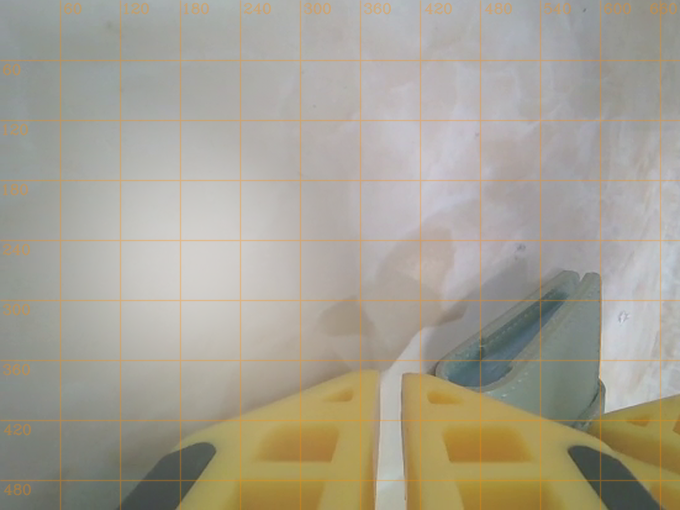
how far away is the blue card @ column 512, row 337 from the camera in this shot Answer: 0.131 metres
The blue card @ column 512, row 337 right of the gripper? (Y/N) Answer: Y
